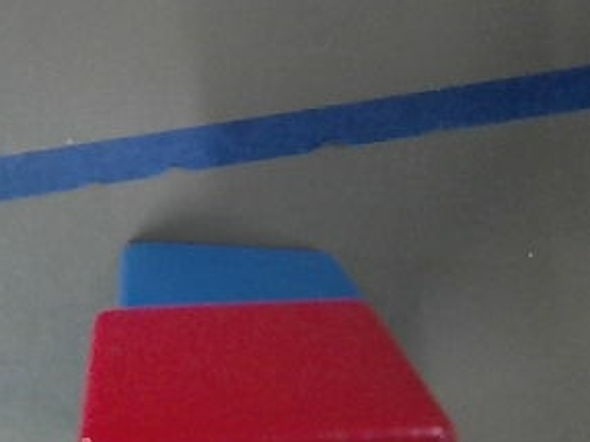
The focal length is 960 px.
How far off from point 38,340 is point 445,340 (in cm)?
9.5

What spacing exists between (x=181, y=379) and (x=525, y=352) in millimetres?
120

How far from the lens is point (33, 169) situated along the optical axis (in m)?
0.208

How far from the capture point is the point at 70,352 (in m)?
0.220

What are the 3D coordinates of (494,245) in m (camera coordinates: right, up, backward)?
(0.046, -0.005, -0.229)

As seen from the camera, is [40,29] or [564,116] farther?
[564,116]

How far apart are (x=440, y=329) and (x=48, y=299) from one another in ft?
0.302

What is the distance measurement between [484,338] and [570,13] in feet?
0.254

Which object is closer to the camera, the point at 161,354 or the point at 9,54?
the point at 161,354

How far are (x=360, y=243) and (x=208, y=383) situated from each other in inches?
3.55

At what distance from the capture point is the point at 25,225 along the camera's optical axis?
21.1 cm

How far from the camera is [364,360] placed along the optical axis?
150mm

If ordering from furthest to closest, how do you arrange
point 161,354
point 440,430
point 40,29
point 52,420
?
point 52,420
point 40,29
point 161,354
point 440,430

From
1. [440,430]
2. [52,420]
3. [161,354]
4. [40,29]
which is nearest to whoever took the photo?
[440,430]

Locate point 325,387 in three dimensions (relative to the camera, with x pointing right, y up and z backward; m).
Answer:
(0.004, -0.024, -0.140)

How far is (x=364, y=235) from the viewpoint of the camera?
224 mm

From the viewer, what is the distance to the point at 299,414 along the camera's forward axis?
131mm

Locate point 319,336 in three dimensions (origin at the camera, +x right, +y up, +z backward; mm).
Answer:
(4, -19, -160)

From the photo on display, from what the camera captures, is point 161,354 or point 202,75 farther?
point 202,75

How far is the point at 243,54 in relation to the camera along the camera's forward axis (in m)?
0.209

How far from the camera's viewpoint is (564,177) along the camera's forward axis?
0.228 metres

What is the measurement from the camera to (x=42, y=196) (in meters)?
0.210

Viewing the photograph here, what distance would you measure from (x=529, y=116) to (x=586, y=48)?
1.9 cm
